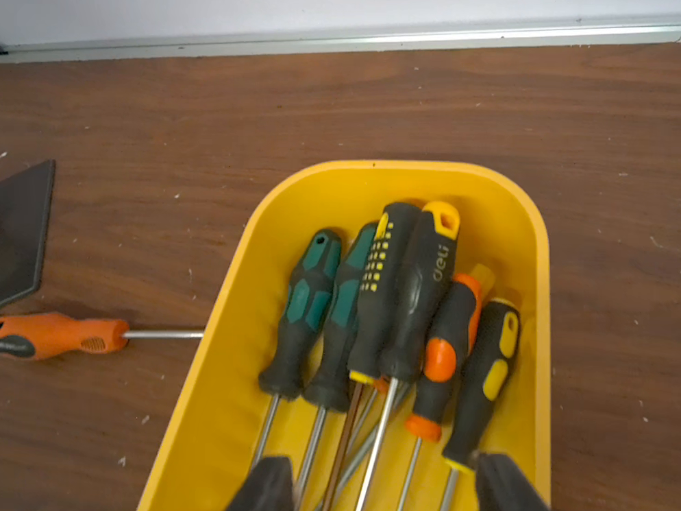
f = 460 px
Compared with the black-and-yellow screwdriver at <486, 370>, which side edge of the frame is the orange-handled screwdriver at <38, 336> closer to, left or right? left
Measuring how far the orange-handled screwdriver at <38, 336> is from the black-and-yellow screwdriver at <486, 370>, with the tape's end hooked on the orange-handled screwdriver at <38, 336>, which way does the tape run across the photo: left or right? right
